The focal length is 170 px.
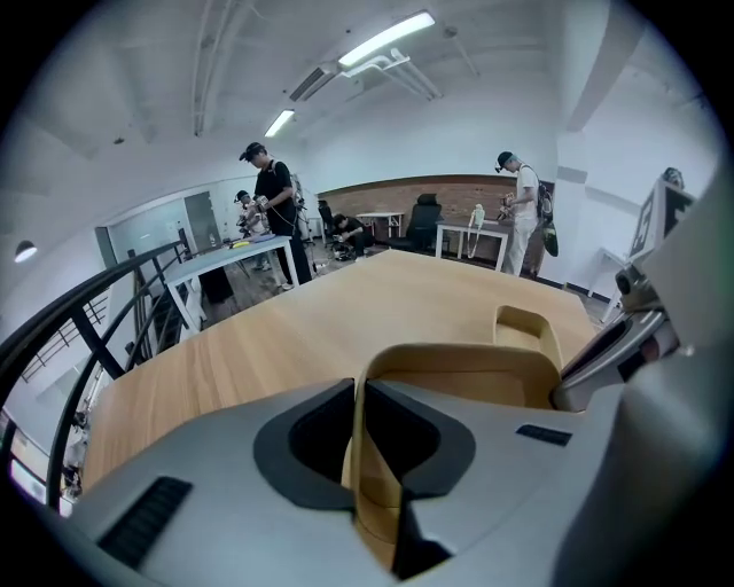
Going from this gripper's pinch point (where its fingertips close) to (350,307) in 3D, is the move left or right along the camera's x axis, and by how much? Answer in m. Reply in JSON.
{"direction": "left", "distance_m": 0.033}

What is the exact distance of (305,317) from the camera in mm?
387

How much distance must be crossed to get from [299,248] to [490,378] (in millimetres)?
1959

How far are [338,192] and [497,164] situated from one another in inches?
139.19

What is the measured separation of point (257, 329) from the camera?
1.157 feet

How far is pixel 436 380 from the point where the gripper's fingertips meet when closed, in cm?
5.5

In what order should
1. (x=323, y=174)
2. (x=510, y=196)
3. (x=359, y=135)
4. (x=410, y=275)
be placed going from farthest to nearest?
(x=323, y=174)
(x=359, y=135)
(x=510, y=196)
(x=410, y=275)

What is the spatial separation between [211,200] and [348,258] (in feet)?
15.186

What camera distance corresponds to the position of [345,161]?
332.2 cm

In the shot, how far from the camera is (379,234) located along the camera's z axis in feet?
12.057

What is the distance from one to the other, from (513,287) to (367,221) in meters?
3.651

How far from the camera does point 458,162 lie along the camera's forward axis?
78.88 inches

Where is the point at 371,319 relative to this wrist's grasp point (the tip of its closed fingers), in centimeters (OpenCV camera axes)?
(1.4, -0.1, 25.2)

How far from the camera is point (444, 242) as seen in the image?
2482mm

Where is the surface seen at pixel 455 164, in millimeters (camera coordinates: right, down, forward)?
(1434, -1966, 2043)

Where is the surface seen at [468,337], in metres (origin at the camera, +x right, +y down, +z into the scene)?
(0.200, 0.080, 0.285)

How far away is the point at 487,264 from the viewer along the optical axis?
2387 mm

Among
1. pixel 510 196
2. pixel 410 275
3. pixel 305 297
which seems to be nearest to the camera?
pixel 305 297

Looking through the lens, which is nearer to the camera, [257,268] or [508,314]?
[508,314]

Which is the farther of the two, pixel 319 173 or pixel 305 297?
pixel 319 173

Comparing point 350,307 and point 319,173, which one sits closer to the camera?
point 350,307

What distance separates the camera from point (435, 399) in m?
0.066

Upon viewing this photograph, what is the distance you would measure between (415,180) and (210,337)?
134.13 inches

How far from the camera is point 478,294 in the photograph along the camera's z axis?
41.0 cm

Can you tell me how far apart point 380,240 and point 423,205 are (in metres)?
1.544

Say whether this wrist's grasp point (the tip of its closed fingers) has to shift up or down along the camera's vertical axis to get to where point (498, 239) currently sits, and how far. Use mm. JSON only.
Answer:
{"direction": "up", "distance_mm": 897}

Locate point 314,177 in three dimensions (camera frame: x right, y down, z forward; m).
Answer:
(-1.287, -3.303, 4.213)
